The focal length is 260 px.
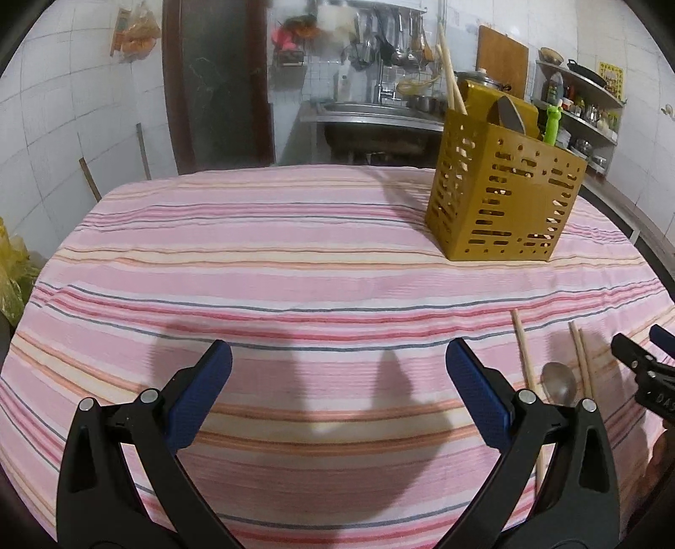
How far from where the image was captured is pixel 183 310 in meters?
0.165

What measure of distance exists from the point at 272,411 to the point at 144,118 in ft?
5.885

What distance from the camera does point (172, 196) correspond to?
29.3 cm

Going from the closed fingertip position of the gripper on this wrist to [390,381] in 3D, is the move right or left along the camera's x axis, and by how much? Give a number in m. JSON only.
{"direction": "right", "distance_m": 0.031}

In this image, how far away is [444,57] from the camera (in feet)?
0.541

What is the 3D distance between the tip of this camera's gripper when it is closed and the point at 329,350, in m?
0.027

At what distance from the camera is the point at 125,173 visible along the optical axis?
1.059 metres

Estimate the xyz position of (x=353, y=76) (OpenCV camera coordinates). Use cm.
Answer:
(8.3, -99.8, 108.5)

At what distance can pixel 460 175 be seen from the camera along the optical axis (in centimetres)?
19.5

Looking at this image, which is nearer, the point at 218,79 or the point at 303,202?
the point at 303,202

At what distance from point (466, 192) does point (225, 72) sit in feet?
4.904

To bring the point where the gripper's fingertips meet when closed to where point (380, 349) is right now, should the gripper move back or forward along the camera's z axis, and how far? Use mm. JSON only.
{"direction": "forward", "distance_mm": 25}

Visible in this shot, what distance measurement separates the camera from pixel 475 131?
16.2 centimetres

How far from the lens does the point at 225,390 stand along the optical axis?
12.8 cm

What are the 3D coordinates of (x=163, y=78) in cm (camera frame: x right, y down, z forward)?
(-100.5, -109.7, 93.8)

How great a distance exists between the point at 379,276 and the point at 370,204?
0.114 metres

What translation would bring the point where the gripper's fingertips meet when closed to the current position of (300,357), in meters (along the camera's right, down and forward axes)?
(-0.022, 0.018, 0.018)

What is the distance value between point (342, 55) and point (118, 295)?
1.430 meters

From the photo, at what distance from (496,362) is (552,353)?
60 millimetres

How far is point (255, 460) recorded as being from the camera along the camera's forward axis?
10.1cm

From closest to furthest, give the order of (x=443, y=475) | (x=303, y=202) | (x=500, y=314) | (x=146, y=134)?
(x=443, y=475) → (x=500, y=314) → (x=303, y=202) → (x=146, y=134)

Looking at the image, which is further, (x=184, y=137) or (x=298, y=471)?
(x=184, y=137)

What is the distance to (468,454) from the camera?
0.335 feet

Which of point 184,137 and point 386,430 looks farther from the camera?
point 184,137

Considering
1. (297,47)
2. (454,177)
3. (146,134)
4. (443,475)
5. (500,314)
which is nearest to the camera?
(443,475)

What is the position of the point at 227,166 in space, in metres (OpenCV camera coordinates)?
(-0.678, -0.633, 1.420)

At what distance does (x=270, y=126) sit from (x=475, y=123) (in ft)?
4.599
